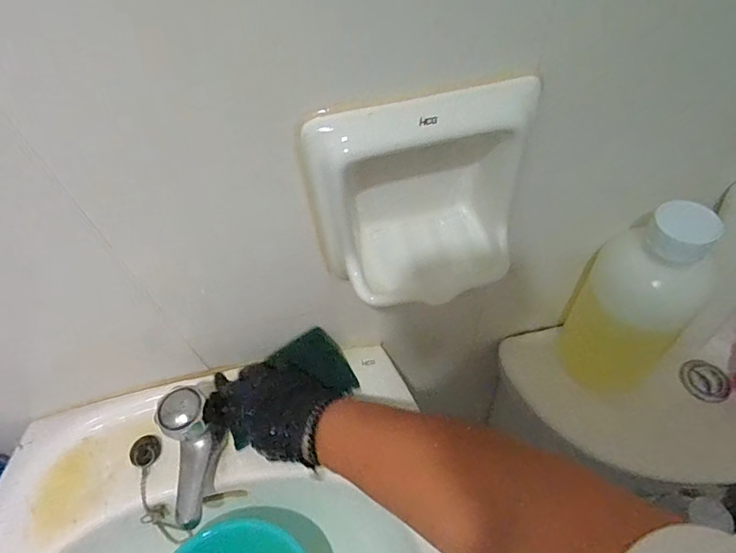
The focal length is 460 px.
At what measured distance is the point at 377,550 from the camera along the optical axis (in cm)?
48.2

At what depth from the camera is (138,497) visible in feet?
1.416

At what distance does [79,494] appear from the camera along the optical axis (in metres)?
0.440

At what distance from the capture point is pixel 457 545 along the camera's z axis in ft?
1.032

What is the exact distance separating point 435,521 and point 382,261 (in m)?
0.193

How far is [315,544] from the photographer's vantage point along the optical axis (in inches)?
19.22

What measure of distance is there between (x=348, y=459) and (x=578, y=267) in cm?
32.3

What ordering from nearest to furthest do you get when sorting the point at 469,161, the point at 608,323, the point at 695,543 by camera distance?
the point at 695,543, the point at 469,161, the point at 608,323

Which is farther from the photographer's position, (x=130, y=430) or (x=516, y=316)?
(x=516, y=316)

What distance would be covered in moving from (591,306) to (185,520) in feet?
1.525

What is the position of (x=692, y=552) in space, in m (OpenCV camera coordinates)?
(0.153, 0.130, 0.218)

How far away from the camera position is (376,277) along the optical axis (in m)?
0.363

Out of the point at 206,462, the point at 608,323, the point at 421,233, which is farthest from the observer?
the point at 608,323

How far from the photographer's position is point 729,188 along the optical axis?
16.95 inches

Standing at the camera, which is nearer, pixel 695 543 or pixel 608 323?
pixel 695 543

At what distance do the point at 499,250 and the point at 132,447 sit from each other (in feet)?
1.299

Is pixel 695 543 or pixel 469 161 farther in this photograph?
pixel 469 161

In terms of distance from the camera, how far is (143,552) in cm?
46.3

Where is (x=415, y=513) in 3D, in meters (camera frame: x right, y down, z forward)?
(0.035, 0.172, 0.335)

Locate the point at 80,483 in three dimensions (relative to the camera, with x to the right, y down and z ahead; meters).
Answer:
(-0.281, 0.202, 0.446)

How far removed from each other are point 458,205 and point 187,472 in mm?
340

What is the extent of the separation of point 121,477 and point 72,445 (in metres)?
0.072

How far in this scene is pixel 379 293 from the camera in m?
0.357
